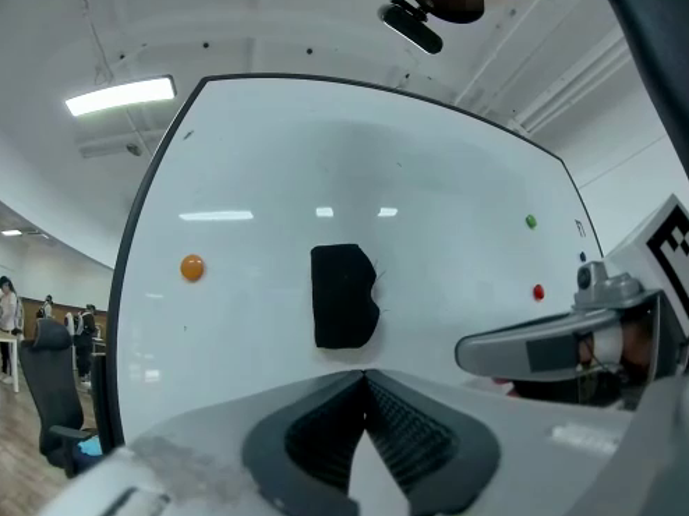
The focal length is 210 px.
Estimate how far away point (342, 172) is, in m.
0.304
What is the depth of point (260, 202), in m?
0.263
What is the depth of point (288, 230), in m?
0.259
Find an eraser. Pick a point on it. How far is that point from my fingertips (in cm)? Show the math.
Where the fingertips would meet: at (366, 357), depth: about 11.0 cm
Eraser: at (343, 297), depth: about 23.7 cm
Ahead = object depth - fingertip depth = 23.7 - 11.0 = 12.7 cm
Right of the fingertips: about -1.8 cm
Down from the fingertips: about -1.1 cm
Total distance = sqrt(ahead^2 + right^2 + down^2) = sqrt(12.7^2 + (-1.8)^2 + (-1.1)^2) = 12.9 cm
